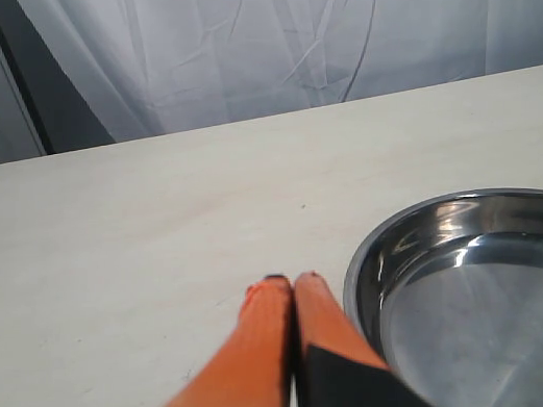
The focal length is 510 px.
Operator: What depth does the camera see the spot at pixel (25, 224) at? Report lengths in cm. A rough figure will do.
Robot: 56 centimeters
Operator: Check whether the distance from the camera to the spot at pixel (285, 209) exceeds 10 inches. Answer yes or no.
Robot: yes
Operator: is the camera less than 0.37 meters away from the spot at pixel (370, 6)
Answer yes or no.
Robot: no
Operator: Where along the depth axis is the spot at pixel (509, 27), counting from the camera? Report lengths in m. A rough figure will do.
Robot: 0.79 meters
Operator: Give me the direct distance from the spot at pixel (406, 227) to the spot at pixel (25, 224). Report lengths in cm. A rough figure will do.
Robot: 40 centimeters
